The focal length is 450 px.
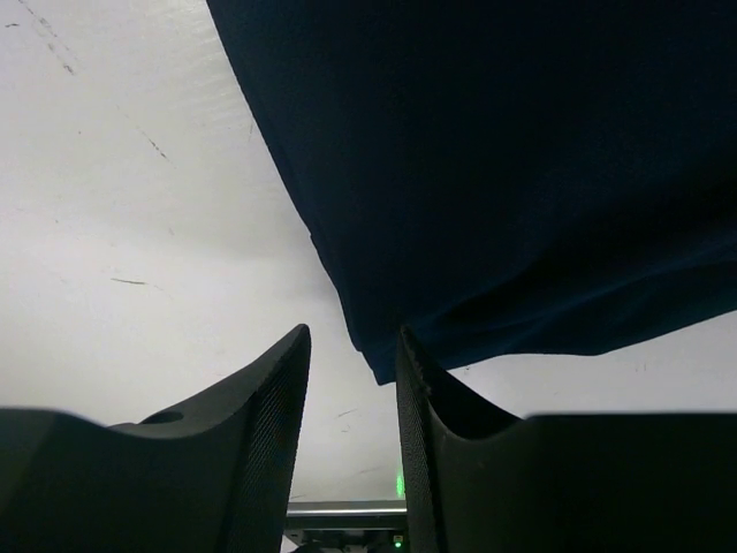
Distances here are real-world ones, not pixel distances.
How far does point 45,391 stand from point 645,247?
0.998 ft

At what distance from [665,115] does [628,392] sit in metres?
0.143

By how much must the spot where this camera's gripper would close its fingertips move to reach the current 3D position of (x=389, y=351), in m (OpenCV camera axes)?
(0.015, 0.013, 0.037)

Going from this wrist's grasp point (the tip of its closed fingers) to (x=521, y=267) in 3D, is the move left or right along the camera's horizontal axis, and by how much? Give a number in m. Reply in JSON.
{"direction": "right", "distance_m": 0.056}

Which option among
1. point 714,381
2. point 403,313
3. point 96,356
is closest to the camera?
point 403,313

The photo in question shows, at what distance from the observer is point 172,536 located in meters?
0.054

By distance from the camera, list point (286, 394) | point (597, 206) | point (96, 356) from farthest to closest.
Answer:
1. point (96, 356)
2. point (597, 206)
3. point (286, 394)

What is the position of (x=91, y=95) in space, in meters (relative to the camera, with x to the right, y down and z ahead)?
(-0.079, -0.053, 0.127)

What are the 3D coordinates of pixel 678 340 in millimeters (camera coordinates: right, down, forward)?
(126, 24, 182)

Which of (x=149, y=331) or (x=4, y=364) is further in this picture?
(x=4, y=364)

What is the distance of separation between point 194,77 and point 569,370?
0.186m

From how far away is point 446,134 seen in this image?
123 millimetres

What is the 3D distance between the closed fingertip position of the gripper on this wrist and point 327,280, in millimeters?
31

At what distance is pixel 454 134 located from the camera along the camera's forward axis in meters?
0.123

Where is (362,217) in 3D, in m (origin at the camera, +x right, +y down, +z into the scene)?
(-0.002, -0.020, 0.142)

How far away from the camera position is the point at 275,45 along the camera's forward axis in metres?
0.110

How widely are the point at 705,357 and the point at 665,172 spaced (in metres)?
0.106

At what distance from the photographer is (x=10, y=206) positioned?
15.9 cm

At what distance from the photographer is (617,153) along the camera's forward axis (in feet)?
0.403

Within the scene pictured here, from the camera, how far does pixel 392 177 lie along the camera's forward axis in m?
0.132

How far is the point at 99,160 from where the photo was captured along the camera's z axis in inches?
5.62

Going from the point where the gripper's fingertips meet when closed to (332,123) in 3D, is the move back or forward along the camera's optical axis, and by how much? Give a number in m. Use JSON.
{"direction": "back", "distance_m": 0.027}

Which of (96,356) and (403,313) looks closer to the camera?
(403,313)

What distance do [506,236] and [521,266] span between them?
0.015m

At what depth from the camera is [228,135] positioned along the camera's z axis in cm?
13.3

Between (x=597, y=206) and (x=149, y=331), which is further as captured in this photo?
(x=149, y=331)

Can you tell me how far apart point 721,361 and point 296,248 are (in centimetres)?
18.3
